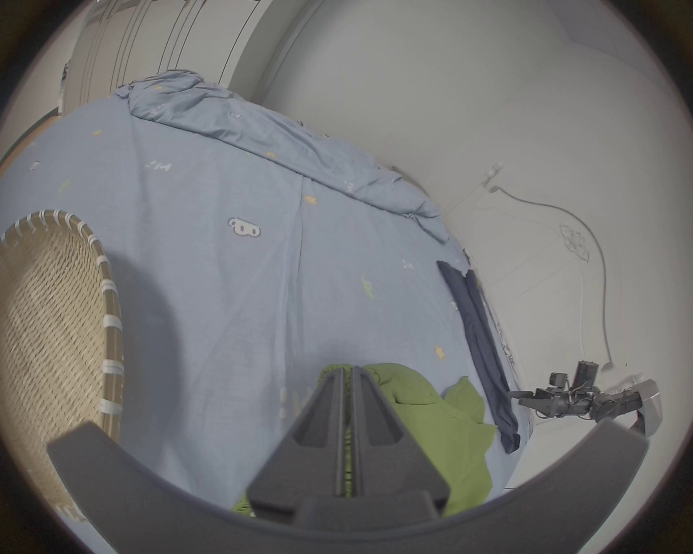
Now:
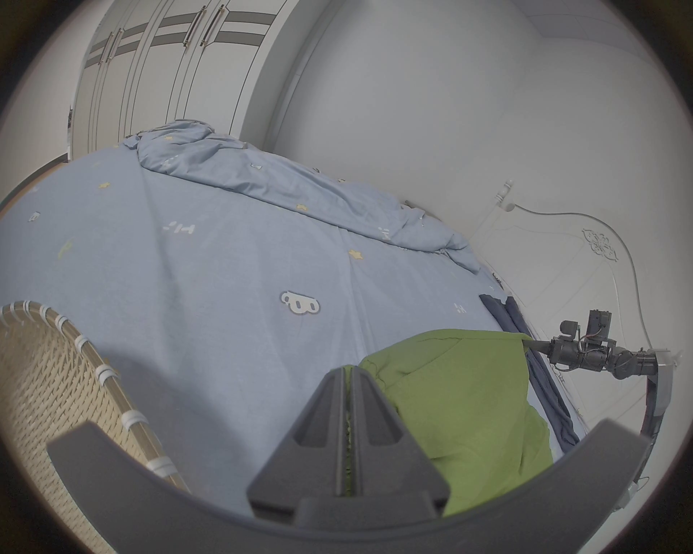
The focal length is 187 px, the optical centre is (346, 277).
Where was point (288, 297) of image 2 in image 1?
[235, 222]
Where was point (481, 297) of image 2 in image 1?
[438, 262]
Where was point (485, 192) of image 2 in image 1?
[473, 170]
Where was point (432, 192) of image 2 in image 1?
[422, 162]
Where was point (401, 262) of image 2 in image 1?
[357, 214]
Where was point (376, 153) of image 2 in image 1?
[369, 114]
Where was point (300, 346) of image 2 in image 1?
[234, 256]
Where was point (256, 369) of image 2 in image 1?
[195, 266]
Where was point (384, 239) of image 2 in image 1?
[347, 192]
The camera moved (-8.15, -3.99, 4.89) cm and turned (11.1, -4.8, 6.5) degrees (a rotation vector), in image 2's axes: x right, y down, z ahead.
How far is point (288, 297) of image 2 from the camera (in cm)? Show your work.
Match in image 1: (235, 222)
Lens distortion: too large to triangulate
Depth ≈ 23.2 cm
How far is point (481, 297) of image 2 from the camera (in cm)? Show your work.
Match in image 1: (438, 262)
Lens distortion: too large to triangulate
Depth ≈ 56.4 cm
